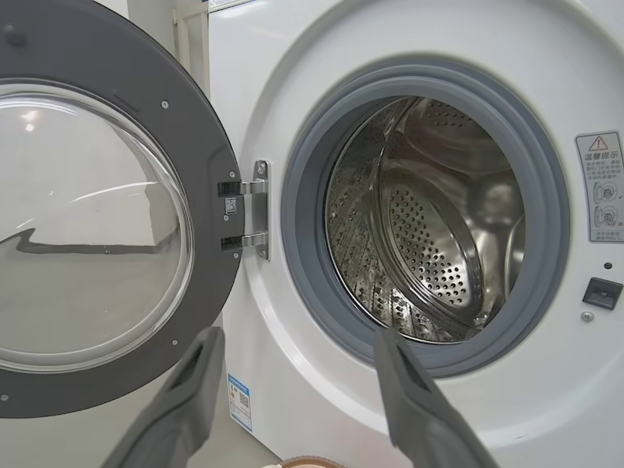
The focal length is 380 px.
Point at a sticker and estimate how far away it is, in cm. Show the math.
Location: (601, 155)
Opposite edges: (597, 133), (612, 242)
Size in the image = sqrt((612 - 597)**2 + (242 - 133)**2) = 110 px
Actual size ~ 8.1 cm
Depth = focal length * actual size / size in the image = 380 * 8.1 / 110 = 28.0 cm
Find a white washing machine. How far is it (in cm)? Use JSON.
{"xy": [42, 214], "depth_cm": 36.9}
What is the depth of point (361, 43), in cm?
37.1
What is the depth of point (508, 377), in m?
0.360
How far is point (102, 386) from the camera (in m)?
0.481
